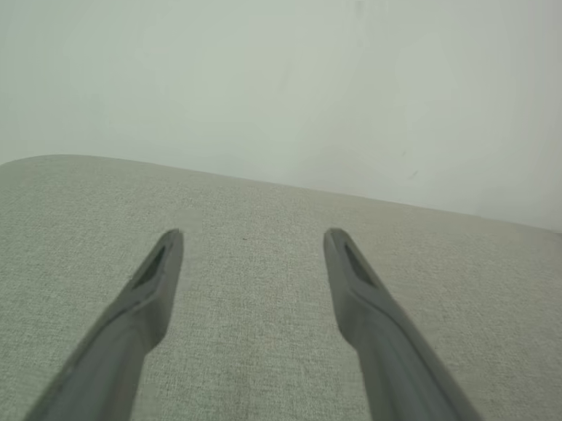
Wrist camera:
the spot at (159,25) depth from viewpoint: 52.3 centimeters
distance camera to the spot at (433,311): 26.9 centimeters
the spot at (90,70) vs the spot at (456,125) closest: The spot at (90,70)
which farther the spot at (543,419) vs the spot at (550,232): The spot at (550,232)
d(the spot at (269,170), the spot at (543,419)): 49.3 centimeters
the spot at (269,170) depth (from camera): 62.3 centimeters
measured distance the spot at (456,125) to the spot at (433,311): 44.6 centimeters
